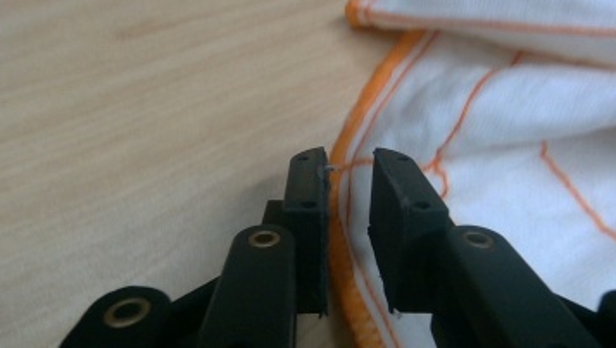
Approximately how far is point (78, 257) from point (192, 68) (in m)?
0.077

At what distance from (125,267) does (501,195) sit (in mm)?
111

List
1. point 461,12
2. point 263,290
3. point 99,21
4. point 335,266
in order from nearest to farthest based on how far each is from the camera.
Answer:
1. point 263,290
2. point 335,266
3. point 461,12
4. point 99,21

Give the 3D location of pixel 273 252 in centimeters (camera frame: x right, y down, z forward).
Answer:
(-0.6, 1.3, 6.5)

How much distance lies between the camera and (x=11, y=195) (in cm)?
11.9

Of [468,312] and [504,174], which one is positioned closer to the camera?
[468,312]

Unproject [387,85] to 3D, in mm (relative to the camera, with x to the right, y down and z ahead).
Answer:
(28, -31, 131)

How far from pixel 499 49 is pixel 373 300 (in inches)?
3.75

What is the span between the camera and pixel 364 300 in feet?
0.299

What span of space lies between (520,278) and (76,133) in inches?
5.41

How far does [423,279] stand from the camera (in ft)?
0.251

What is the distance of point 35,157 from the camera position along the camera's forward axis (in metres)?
0.125

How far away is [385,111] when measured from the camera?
0.124m

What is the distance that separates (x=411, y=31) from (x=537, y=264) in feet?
0.319

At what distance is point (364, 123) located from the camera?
0.121m

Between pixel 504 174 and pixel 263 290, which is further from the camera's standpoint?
pixel 504 174

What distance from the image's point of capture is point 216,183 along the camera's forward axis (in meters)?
0.124

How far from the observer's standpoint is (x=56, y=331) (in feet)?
0.336

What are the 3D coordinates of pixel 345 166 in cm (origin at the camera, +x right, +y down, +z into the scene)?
(1.1, -0.2, 11.1)

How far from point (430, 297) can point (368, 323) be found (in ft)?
0.062

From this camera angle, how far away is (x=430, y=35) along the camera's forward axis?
0.468 ft

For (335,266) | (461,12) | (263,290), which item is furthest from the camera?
(461,12)

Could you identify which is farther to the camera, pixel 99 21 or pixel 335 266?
pixel 99 21
